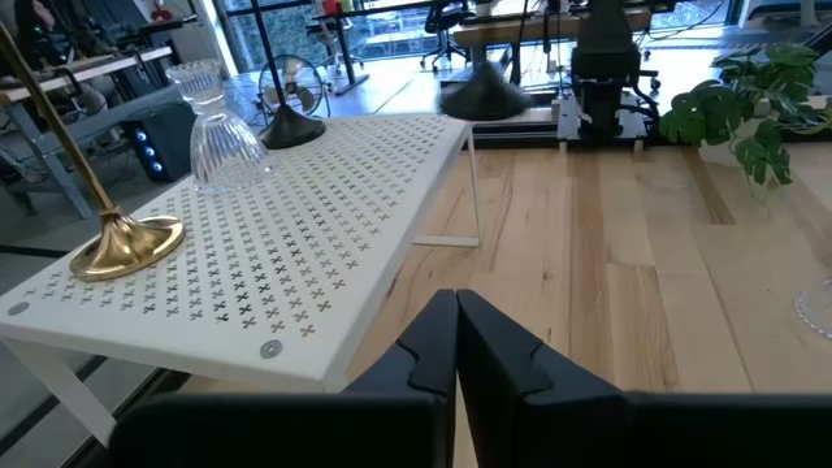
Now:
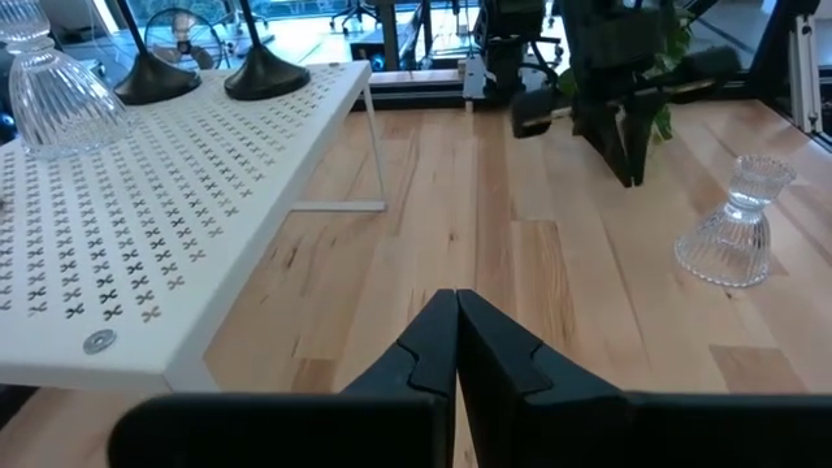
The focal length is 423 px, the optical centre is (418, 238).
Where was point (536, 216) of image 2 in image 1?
[633, 260]
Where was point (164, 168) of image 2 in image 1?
[303, 205]
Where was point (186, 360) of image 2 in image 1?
[336, 372]
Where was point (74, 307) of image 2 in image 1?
[248, 319]
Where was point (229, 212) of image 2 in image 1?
[361, 247]
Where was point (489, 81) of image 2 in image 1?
[584, 122]
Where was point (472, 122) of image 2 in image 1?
[566, 163]
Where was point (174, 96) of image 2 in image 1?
[305, 142]
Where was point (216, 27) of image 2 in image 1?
[318, 69]
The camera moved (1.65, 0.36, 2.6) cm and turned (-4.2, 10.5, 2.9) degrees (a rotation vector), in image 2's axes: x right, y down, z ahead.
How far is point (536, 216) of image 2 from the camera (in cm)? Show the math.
Same point in image 1: (633, 260)
Lens distortion: small
Corrected for the turn = (633, 260) rotated by (4.2, -10.5, -2.9) degrees = (543, 220)
Parallax in x = 543 - 536 = 7 px, too small to triangulate
Depth by eye ≈ 44.7 cm
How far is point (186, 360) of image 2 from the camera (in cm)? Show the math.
Same point in image 1: (336, 372)
Lens distortion: small
Corrected for the turn = (336, 372) rotated by (4.2, -10.5, -2.9) degrees = (261, 351)
Parallax in x = 261 - 186 = 75 px
Pixels from centre = 261 - 418 = -157 px
Depth = (focal length × move right - pixels from centre × move ahead) / parallax = (423 × 1.65 - (-157) × 2.6) / 75 = (697.95 - (-408.2)) / 75 = 1106.15 / 75 = 14.7 cm
